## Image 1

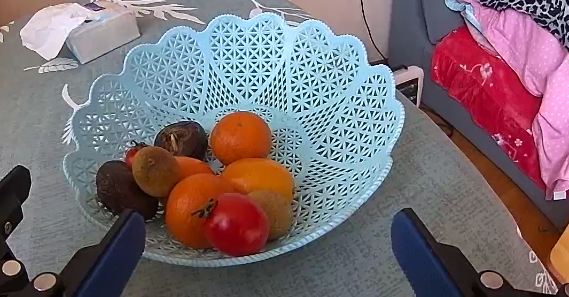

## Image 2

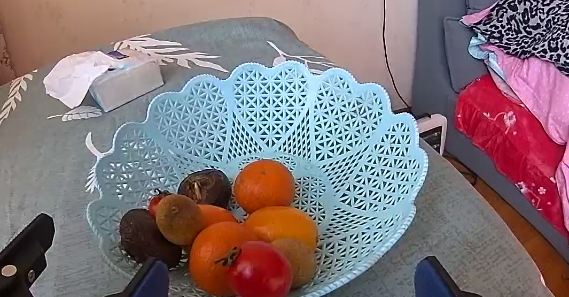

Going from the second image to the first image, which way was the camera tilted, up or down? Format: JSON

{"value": "down"}

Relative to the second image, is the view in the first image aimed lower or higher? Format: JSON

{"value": "lower"}

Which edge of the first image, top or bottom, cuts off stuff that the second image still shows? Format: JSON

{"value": "top"}

